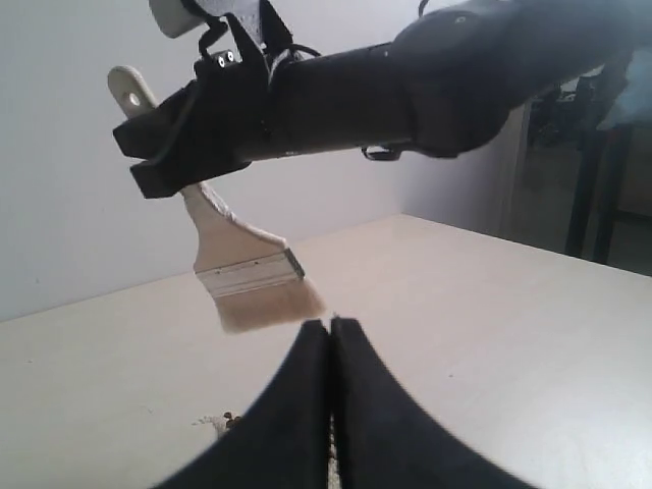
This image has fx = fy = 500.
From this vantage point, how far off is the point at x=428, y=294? 70.6 centimetres, roughly.
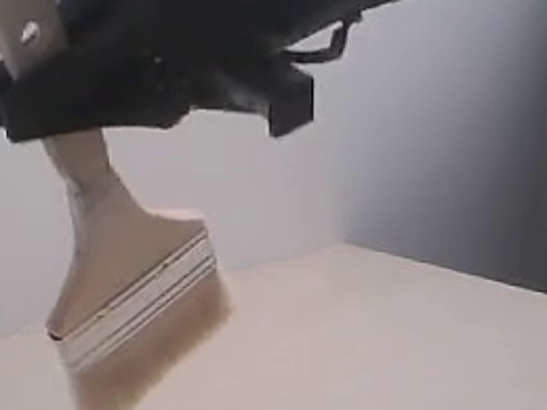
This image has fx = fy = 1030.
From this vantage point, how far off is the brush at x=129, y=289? 41.5 centimetres, roughly.
